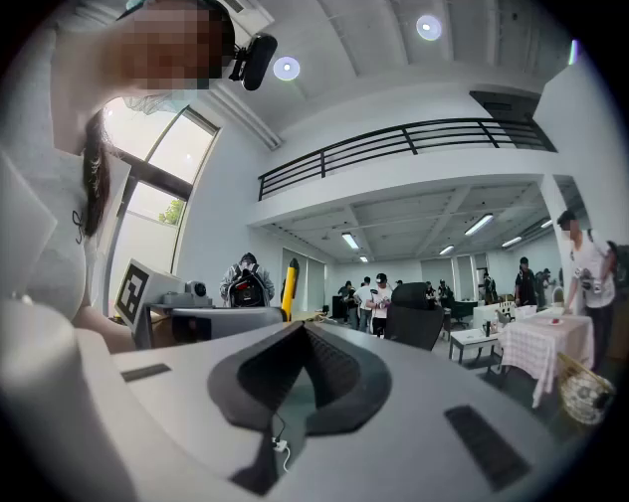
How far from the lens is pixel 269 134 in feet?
10.034

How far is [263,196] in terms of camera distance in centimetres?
309.9

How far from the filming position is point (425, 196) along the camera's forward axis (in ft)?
7.172

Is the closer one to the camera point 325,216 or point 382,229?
point 325,216

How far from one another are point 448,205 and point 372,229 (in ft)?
5.716

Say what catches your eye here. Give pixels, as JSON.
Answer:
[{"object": "knife", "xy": [291, 286]}]

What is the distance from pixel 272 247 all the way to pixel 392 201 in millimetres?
2680

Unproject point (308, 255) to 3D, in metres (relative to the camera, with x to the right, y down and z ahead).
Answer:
(-0.202, 0.155, 4.654)

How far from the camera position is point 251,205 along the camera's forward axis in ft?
9.625

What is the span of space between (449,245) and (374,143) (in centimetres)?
438.3

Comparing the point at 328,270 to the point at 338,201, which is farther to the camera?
the point at 328,270

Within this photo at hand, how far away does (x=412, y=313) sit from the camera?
88.2cm

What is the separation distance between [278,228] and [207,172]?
193.9 centimetres

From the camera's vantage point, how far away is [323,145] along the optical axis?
262.1 centimetres

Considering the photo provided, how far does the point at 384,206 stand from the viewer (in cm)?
259.0

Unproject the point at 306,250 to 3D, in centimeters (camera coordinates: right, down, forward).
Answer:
(-26.0, -3.0, 459.6)

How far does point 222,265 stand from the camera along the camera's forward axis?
232.8 centimetres

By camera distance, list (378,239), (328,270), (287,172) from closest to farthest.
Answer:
(287,172), (378,239), (328,270)
